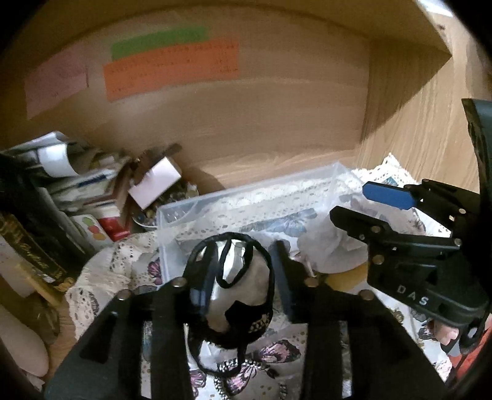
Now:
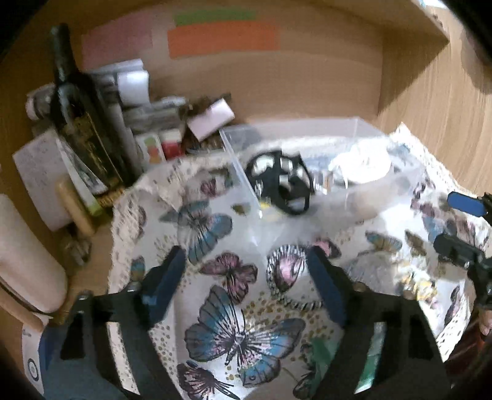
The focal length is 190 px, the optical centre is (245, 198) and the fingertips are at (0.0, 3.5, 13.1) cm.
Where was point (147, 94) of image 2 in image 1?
[71, 168]
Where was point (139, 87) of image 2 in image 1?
[61, 162]
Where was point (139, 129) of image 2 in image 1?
[73, 209]
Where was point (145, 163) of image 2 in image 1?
[91, 239]
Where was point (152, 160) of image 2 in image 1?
[97, 237]
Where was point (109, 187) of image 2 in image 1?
[56, 279]
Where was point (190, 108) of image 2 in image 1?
[136, 161]
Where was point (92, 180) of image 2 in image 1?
[39, 272]
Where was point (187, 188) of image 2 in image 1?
[133, 272]
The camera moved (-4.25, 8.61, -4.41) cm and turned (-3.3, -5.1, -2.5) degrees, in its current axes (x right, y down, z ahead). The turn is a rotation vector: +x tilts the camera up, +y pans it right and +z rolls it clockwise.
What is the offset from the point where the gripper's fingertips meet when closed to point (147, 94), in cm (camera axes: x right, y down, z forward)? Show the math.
In image 1: (71, 168)
Lens distortion: too large to triangulate
Depth: about 19.1 cm
Right of the camera: about -12.6 cm
Down from the camera: about -13.3 cm
Offset = (right, down, depth) - fingertips = (-12.6, -13.3, 19.1) - (0.0, 3.5, 13.1) = (-12.6, -16.8, 6.0) cm
Between the fingers? no
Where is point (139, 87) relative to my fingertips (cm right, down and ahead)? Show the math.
In image 1: (61, 162)
Lens distortion: too large to triangulate
Depth: about 17.6 cm
Right of the camera: about -13.1 cm
Down from the camera: about -13.7 cm
Offset = (right, down, depth) - fingertips = (-13.1, -13.7, 17.6) - (0.0, 3.5, 13.1) = (-13.1, -17.2, 4.5) cm
Between the fingers? no
